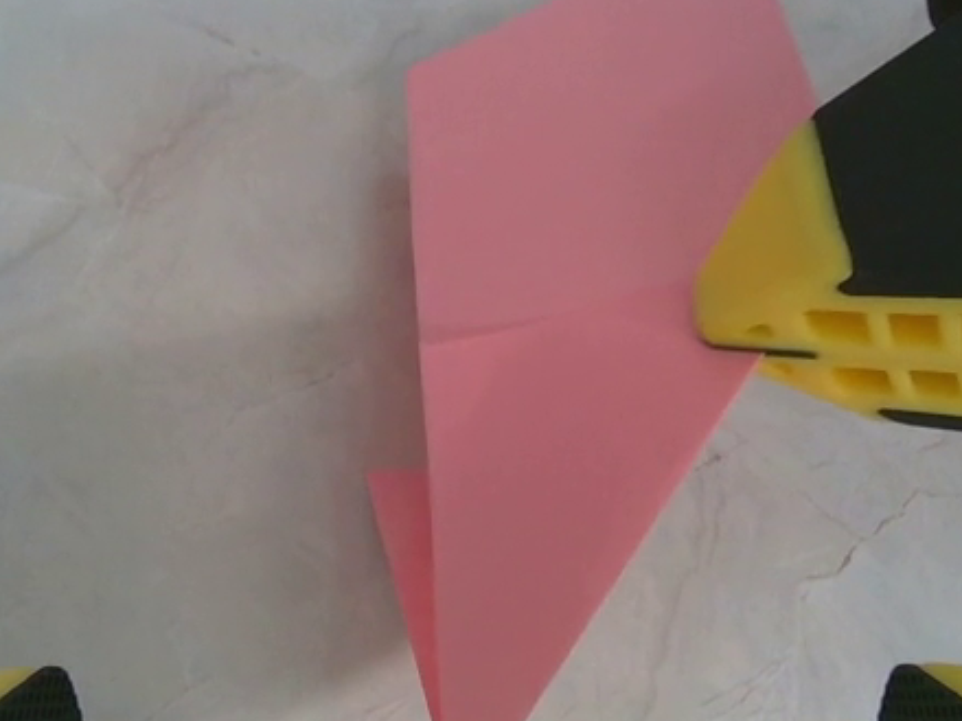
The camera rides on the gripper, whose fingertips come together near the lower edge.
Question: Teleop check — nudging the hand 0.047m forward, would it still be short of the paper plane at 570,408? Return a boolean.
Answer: True

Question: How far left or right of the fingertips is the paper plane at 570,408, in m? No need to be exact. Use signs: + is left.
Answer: -0.02

